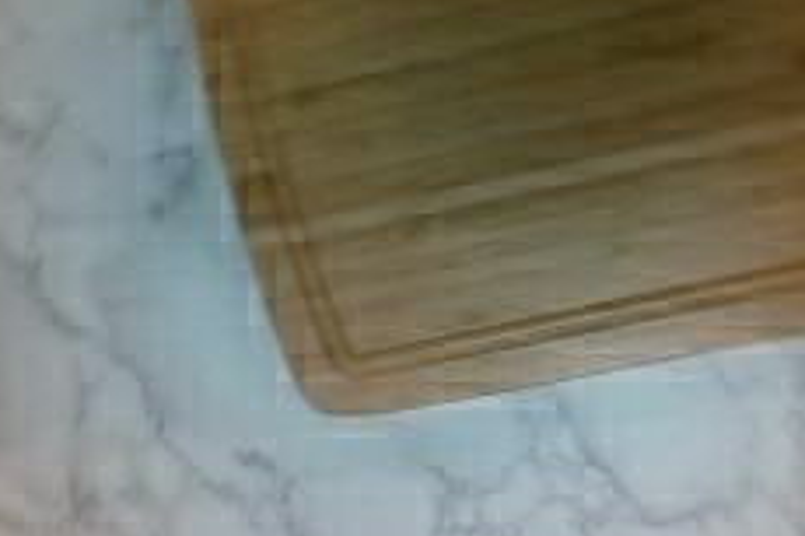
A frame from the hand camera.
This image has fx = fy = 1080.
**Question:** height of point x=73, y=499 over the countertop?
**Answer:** 0 mm

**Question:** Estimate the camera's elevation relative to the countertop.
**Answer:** 420 mm

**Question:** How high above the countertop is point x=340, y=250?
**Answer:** 15 mm

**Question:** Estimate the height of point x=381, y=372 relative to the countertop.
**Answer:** 16 mm

